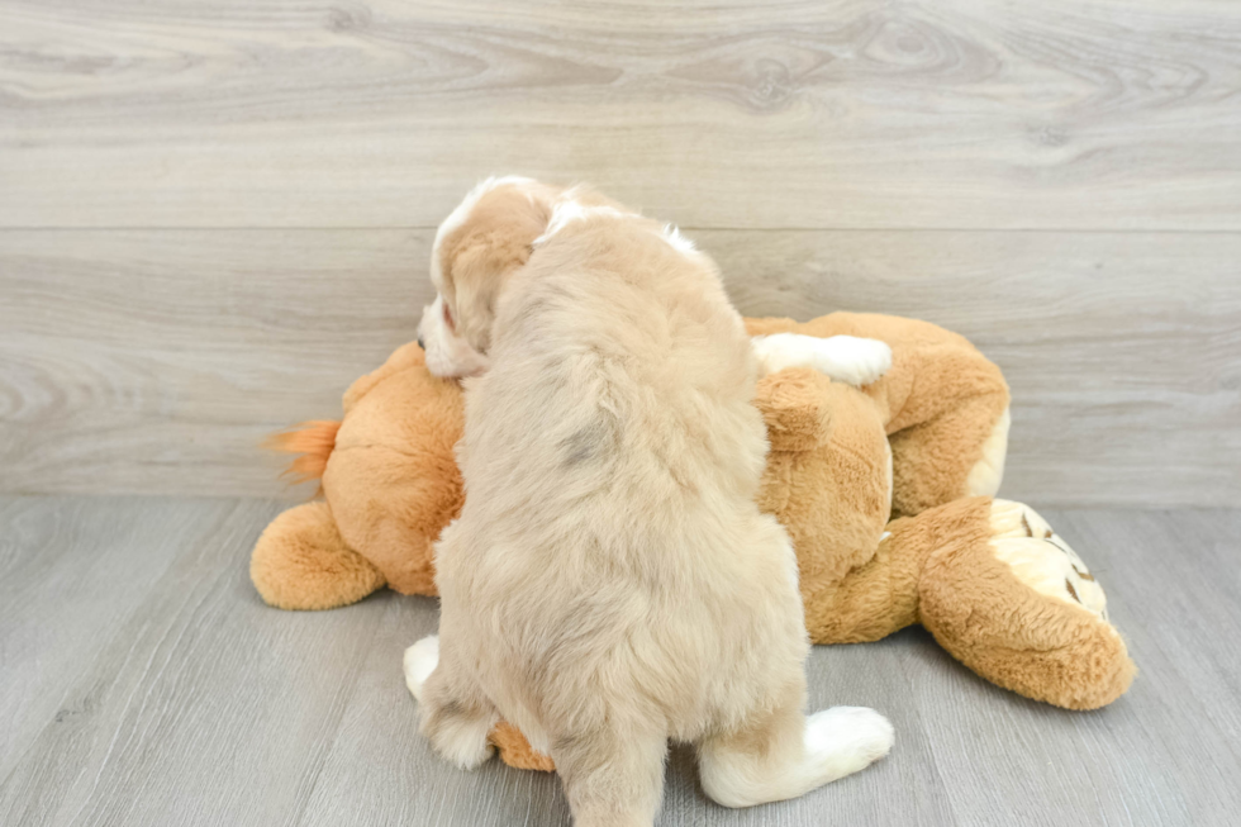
Operator: How big is the plush lion toy at (821, 484) along its longest side? [m]
Robot: About 0.430 m.
Operator: Let me know the depth of the plush lion toy at (821, 484). [m]
Robot: About 0.573 m.
